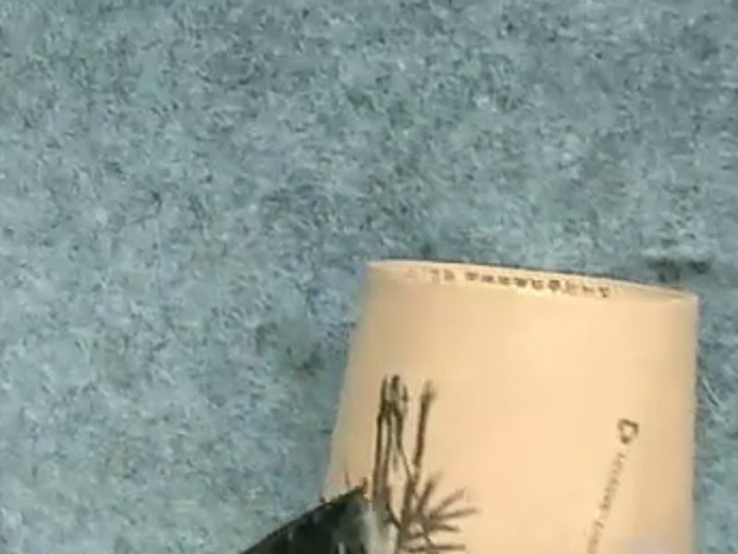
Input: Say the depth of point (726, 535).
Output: 6.8 inches.
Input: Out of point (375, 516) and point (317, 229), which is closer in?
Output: Point (375, 516).
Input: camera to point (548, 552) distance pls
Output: 4.9 inches.
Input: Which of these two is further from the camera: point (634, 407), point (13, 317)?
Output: Point (13, 317).
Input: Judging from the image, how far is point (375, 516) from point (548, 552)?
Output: 0.9 inches.
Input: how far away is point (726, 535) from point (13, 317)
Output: 6.2 inches.
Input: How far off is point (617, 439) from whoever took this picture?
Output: 5.0 inches.
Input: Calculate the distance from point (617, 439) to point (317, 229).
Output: 3.3 inches.
